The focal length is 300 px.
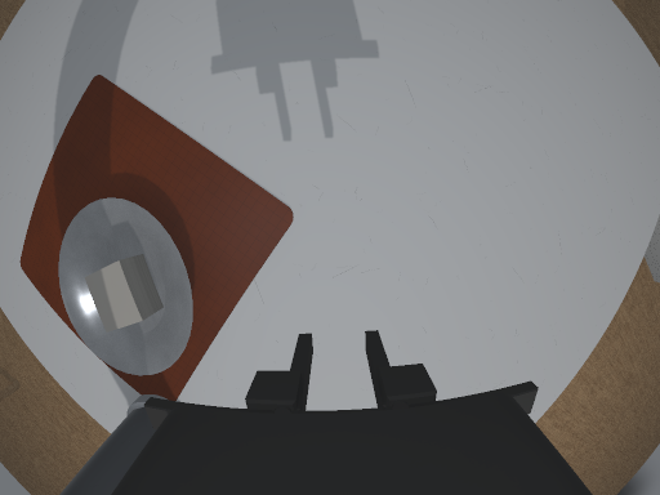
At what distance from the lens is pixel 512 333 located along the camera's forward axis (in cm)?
26.6

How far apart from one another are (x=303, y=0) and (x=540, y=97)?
0.858 ft

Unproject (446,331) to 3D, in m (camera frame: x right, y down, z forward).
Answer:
(0.111, 0.080, 0.264)

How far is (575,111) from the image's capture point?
0.235 m

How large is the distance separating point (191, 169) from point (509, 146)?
0.976 feet

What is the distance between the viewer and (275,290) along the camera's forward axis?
0.257 meters

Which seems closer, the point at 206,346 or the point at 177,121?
the point at 177,121

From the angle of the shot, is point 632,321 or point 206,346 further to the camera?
point 632,321

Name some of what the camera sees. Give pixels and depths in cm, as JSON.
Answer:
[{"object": "plate", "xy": [107, 244], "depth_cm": 24.5}, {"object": "block", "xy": [124, 293], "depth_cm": 21.2}]

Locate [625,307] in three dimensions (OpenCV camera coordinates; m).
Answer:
(1.609, 0.326, 1.040)

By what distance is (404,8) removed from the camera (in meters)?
0.223

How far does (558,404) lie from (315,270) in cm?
168.4

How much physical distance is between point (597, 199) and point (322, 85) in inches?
12.93

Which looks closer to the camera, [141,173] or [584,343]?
[141,173]

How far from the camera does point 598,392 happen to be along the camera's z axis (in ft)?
3.631

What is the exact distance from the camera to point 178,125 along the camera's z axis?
0.777ft

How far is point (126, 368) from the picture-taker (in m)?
0.243

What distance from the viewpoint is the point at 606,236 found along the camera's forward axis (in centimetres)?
25.4
